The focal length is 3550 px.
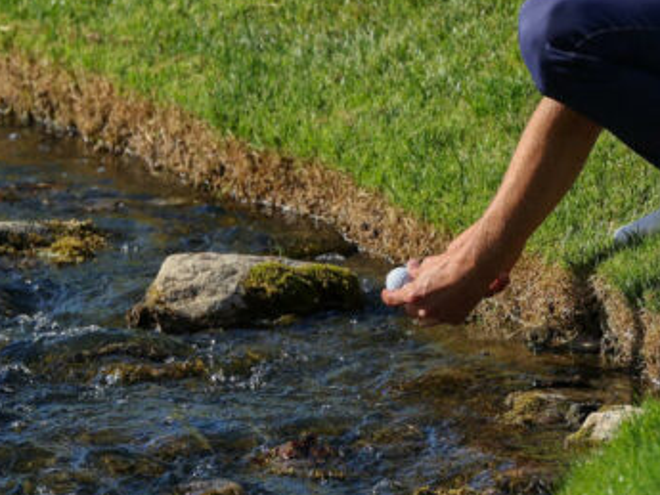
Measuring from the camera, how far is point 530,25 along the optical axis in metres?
13.6

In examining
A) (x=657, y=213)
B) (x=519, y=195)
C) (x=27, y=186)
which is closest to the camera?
(x=519, y=195)

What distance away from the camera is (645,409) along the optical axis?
42.2 feet

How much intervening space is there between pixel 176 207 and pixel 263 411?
20.7 feet

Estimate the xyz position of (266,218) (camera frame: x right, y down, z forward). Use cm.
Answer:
(-38, -17, 2116)

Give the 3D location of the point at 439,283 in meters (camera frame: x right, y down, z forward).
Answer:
(0.42, 0.14, 13.77)

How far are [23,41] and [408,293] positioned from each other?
12.2 meters

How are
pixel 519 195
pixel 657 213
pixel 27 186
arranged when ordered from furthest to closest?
1. pixel 27 186
2. pixel 657 213
3. pixel 519 195

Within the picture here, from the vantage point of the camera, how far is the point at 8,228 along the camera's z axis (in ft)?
65.9

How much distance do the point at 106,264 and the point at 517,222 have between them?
20.6 feet

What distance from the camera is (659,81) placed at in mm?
13624

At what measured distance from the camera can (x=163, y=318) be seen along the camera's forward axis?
17413 millimetres

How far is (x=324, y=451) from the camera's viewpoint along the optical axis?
1450 centimetres

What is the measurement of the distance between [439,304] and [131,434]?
1721mm

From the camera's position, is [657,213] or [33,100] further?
[33,100]

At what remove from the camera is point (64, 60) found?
25.0m

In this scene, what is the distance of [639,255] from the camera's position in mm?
16282

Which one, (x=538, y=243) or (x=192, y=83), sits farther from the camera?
(x=192, y=83)

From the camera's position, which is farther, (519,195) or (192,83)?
(192,83)

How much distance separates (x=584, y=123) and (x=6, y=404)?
3308mm

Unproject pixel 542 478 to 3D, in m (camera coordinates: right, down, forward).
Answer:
(0.83, 0.90, 13.88)

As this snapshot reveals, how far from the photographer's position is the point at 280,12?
2423 centimetres

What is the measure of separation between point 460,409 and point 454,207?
3647mm
